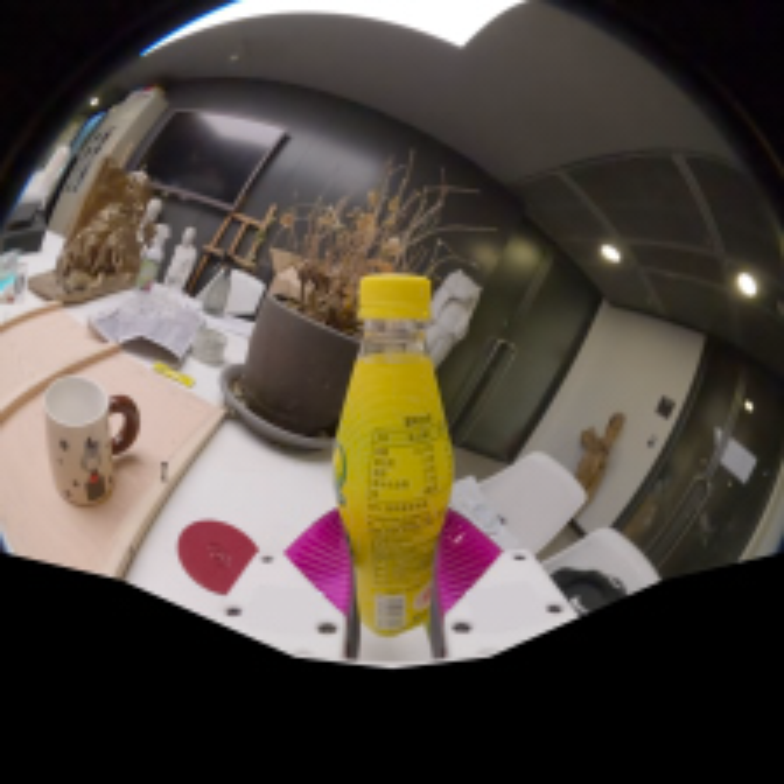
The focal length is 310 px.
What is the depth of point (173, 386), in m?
0.428
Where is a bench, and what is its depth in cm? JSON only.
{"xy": [211, 474], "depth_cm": 32.8}
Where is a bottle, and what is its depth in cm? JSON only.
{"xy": [397, 456], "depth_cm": 10.4}
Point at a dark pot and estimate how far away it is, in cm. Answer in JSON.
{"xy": [302, 362], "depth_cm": 44.6}
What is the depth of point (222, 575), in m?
0.210
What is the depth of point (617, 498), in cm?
241.0
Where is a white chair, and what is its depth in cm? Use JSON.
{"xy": [533, 498], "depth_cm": 106.3}
